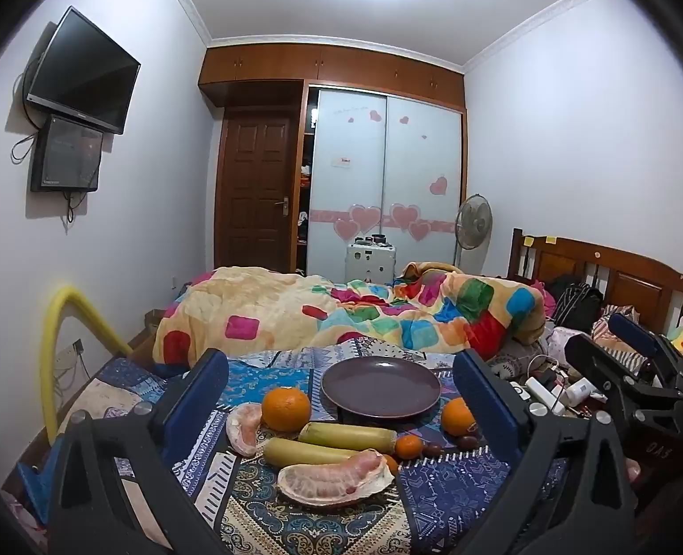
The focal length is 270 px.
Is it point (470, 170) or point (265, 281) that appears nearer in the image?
point (265, 281)

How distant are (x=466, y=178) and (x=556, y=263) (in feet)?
4.428

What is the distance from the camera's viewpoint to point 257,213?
271.5 cm

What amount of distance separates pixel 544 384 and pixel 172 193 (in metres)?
2.523

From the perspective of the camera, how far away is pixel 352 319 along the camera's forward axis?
86.4cm

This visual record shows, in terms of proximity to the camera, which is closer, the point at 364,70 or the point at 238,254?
the point at 364,70

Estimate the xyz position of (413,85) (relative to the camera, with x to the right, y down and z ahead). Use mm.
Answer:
(683, -1798, 2022)

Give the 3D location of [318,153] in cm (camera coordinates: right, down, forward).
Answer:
(-19.2, -105.2, 214.3)

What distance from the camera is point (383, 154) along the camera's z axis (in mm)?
2182

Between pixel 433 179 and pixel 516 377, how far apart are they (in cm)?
197.8

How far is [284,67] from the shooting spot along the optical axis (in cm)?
185.4

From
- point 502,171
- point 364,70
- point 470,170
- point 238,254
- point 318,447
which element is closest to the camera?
point 318,447

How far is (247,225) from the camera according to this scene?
272.8 cm

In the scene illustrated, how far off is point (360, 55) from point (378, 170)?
1.176 meters

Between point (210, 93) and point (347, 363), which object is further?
point (210, 93)

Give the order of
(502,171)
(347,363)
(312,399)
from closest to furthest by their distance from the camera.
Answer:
1. (312,399)
2. (347,363)
3. (502,171)

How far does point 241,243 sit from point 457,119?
256.8 centimetres

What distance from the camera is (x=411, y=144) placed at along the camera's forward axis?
217.7 cm

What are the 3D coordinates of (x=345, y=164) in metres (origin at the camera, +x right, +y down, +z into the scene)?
(0.038, -0.964, 2.180)

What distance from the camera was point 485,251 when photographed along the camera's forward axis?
2043 millimetres

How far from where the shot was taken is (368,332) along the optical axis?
2.469 feet

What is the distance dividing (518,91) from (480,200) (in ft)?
3.159

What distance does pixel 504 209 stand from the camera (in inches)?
69.53
